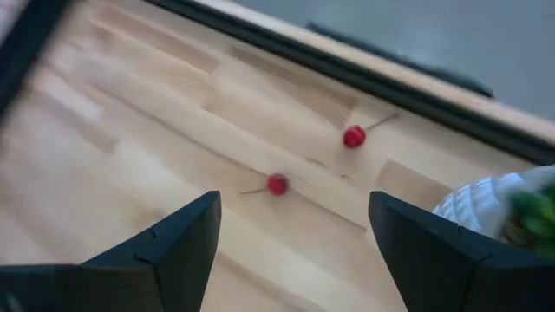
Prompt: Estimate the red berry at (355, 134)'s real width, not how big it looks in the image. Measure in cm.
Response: 2.1 cm.

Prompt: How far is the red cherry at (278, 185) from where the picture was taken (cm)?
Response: 29.3 cm.

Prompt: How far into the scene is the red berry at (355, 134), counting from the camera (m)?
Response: 0.284 m.

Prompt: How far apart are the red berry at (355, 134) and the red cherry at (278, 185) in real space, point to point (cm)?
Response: 9.3 cm.

